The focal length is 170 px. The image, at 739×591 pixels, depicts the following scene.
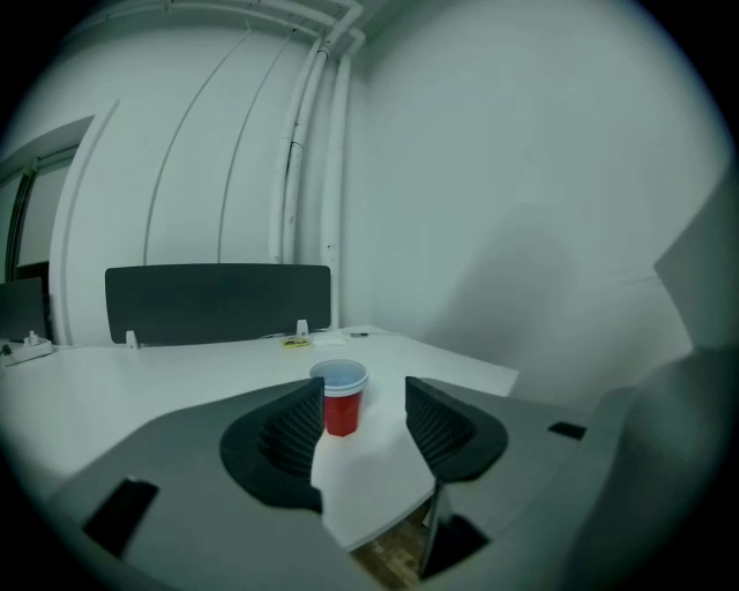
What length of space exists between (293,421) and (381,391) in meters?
0.25

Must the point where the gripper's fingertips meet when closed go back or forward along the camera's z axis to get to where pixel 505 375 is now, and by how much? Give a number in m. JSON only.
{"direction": "forward", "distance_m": 0.189}

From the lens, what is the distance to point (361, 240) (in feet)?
2.91

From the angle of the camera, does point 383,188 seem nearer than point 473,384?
No

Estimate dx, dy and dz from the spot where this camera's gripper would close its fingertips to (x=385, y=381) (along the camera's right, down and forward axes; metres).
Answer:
(0.019, 0.117, 0.214)

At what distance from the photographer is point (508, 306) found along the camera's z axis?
1.348ft

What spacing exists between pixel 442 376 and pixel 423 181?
68.4 centimetres

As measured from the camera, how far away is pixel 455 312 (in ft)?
1.79

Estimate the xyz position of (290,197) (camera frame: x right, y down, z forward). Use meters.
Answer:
(-0.317, -0.382, 0.599)

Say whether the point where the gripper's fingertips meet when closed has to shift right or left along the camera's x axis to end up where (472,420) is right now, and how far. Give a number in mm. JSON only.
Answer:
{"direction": "right", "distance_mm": 29}

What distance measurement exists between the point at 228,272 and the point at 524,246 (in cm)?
85.5

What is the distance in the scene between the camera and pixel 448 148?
0.50 m

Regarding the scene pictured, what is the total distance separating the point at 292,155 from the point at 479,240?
2.600ft

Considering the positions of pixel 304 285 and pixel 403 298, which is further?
pixel 403 298

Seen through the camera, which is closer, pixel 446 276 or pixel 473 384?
pixel 473 384

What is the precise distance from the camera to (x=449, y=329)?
1.850 ft

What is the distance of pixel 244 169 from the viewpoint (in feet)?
1.75

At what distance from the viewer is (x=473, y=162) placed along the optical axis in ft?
1.44

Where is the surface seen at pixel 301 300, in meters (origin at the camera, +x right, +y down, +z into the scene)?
(-0.246, 0.019, 0.597)

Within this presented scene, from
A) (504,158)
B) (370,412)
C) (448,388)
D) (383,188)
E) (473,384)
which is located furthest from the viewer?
(383,188)

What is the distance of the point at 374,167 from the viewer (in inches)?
32.95

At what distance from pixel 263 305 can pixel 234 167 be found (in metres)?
0.59

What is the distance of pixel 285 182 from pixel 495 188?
0.74m

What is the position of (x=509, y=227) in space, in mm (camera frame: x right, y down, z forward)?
(381, -186, 391)

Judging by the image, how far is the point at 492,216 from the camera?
425 millimetres

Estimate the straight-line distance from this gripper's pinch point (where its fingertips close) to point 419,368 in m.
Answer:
0.30

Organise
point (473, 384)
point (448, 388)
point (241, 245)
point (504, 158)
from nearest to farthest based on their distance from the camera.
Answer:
point (448, 388) < point (473, 384) < point (504, 158) < point (241, 245)
